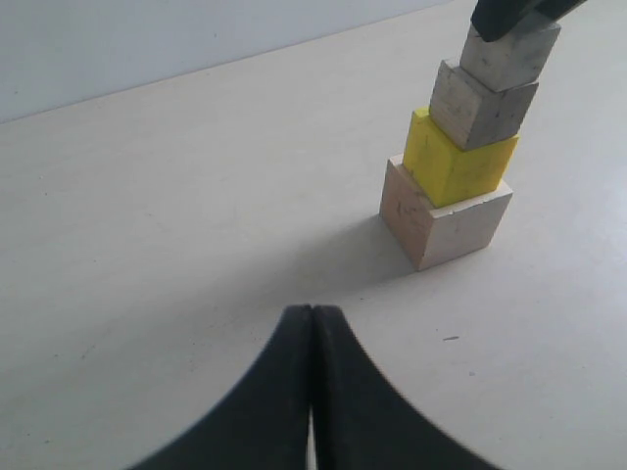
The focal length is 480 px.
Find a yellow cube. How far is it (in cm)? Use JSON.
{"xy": [454, 175], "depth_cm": 37.7}
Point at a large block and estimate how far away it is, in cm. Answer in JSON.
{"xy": [434, 235], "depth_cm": 41.6}
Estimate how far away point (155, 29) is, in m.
0.607
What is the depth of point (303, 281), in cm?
45.1
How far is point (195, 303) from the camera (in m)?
0.438
